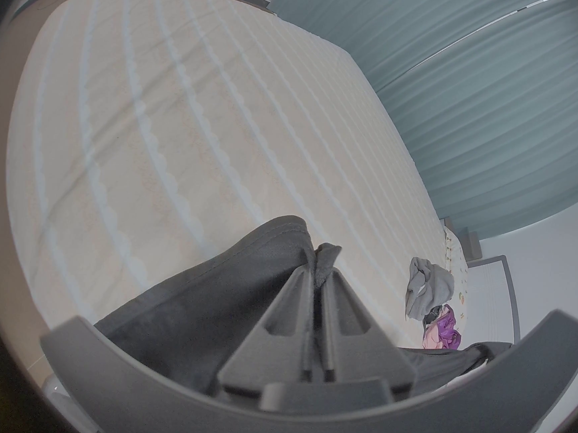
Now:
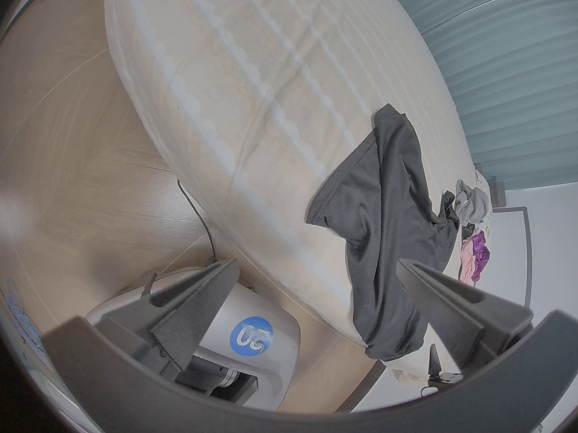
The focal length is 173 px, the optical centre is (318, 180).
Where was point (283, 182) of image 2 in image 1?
out of view
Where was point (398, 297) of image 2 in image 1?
out of view
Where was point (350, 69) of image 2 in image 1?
[177, 153]
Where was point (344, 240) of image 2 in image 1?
out of view
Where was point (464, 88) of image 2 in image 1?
[424, 141]
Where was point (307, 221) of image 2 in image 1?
out of view
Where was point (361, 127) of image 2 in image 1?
[164, 249]
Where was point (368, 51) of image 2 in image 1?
[240, 117]
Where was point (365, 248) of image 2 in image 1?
out of view
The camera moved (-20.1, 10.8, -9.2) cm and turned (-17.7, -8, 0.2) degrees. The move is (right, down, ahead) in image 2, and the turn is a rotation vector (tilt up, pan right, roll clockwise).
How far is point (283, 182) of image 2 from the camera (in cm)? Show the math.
Match in image 1: out of view, so can't triangulate
Depth by eye ≈ 17.6 cm
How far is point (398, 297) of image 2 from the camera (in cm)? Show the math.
Match in image 1: out of view, so can't triangulate
Depth by eye ≈ 27.1 cm
